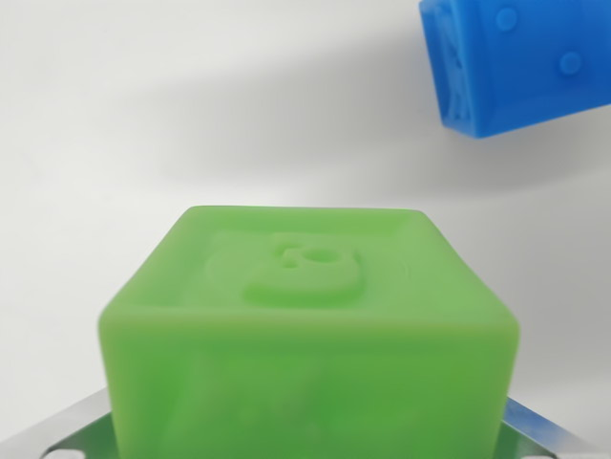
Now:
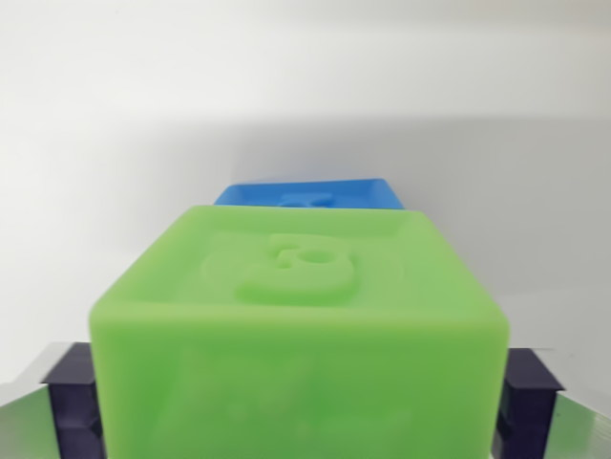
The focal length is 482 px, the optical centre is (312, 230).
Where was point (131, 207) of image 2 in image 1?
[345, 41]
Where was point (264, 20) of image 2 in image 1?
out of view
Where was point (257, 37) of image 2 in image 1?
out of view
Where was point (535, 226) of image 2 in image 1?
out of view
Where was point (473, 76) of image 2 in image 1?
out of view
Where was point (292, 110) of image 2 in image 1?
out of view
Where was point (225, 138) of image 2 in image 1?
out of view
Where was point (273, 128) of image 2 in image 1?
out of view
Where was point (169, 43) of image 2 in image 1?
out of view
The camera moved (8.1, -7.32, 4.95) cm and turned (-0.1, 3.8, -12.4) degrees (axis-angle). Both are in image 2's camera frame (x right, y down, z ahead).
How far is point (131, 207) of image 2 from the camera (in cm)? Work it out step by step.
Match in image 1: (345, 41)
Lens distortion: small
Corrected for the turn = (345, 41) rotated by (0.1, -3.8, 12.4) degrees = (353, 49)
Disparity in x = 353 - 131 = 222 px
Pixels from centre = 353 - 312 = 41 px
Depth = (focal length × move right - pixels from centre × move ahead) / disparity = (482 × 8.1 - 41 × 4.95) / 222 = (3904.2 - 202.95) / 222 = 3701.25 / 222 = 16.7 cm
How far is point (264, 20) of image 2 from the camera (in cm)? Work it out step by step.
Match in image 1: out of view, so can't triangulate
Estimated depth ≈ 15.2 cm
